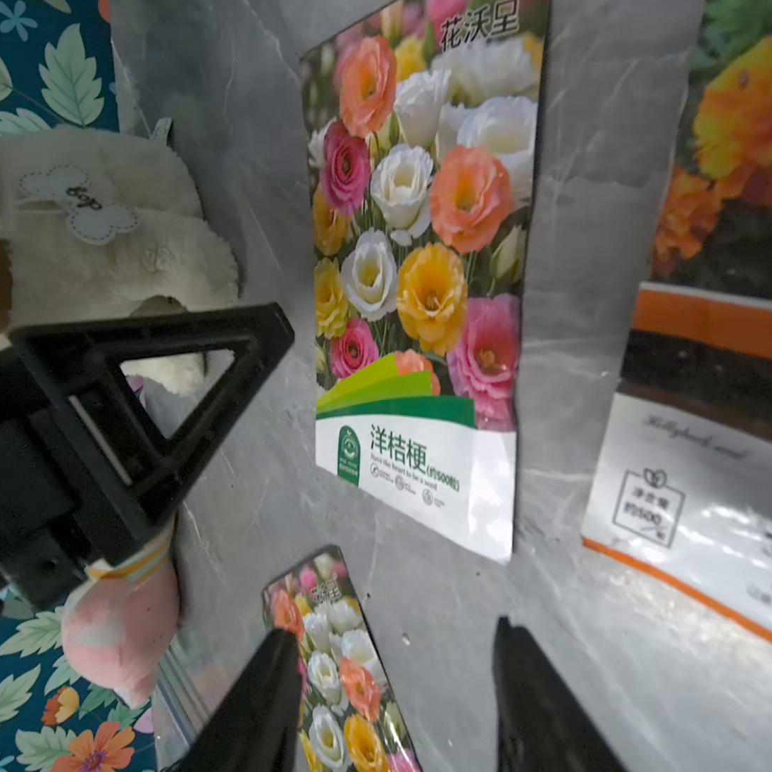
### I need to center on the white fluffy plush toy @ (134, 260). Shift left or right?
Left

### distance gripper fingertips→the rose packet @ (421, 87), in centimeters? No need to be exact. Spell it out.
Sixteen centimetres

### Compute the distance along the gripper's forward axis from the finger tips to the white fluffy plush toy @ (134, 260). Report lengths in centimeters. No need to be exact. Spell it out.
Twenty centimetres

